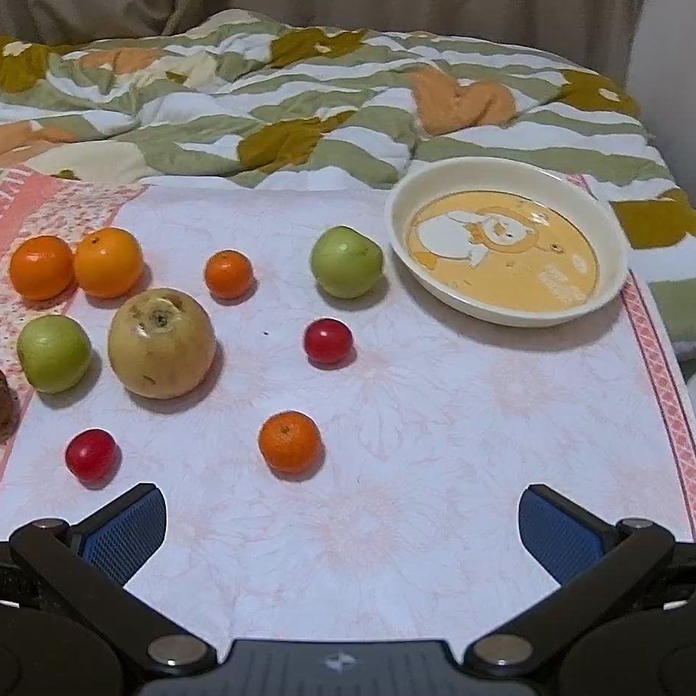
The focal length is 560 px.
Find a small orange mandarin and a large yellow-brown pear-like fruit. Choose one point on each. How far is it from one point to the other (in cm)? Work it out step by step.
Small orange mandarin: pixel (289, 442), depth ≈ 31.4 cm
Large yellow-brown pear-like fruit: pixel (160, 345), depth ≈ 32.7 cm
Offset in the image plane ≈ 9.8 cm
Depth offset = 32.7 − 31.4 = 1.3 cm
Total distance = √(offset in the image plane² + depth offset²) = √(9.8² + 1.3²) = 9.9 cm
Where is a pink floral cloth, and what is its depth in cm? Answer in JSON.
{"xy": [404, 436], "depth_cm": 34.4}
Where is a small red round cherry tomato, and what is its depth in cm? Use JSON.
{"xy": [92, 453], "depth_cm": 31.4}
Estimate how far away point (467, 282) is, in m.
0.42
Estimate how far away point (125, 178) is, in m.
0.84
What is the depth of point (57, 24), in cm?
121.2
